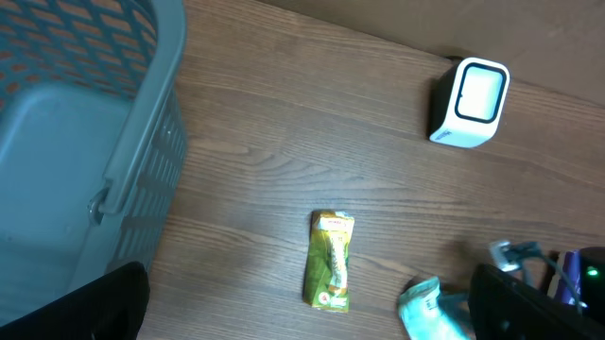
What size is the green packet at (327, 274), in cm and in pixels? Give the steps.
Actual size ≈ 13.1 cm
Opposite edges: (325, 309), (331, 212)
Apparent size = √((331 − 325)² + (309 − 212)²) = 97 px
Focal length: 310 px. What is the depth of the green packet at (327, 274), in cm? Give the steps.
Depth = focal length × actual size / apparent size = 310 × 13.1 / 97 = 41.9 cm
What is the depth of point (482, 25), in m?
0.473
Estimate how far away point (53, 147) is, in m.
0.418
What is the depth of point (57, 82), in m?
0.419
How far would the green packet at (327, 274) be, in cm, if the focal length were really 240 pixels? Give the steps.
Depth = focal length × actual size / apparent size = 240 × 13.1 / 97 = 32.4 cm
